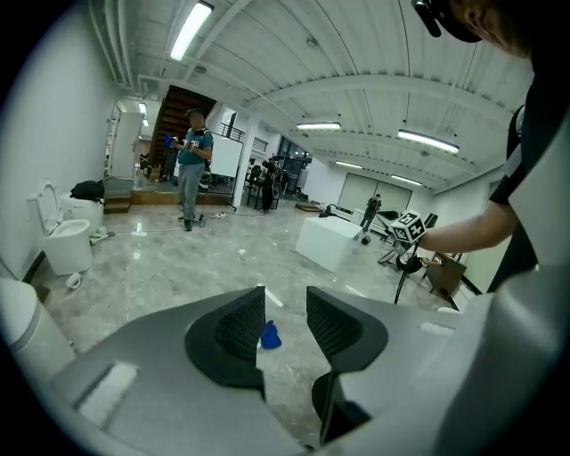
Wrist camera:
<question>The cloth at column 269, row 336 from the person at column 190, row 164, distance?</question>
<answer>Just about 2.16 m.</answer>
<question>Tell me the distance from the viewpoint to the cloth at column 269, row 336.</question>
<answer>Estimated at 0.74 m.</answer>
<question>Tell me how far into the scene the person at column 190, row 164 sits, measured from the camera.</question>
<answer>Somewhere near 1.54 m.</answer>
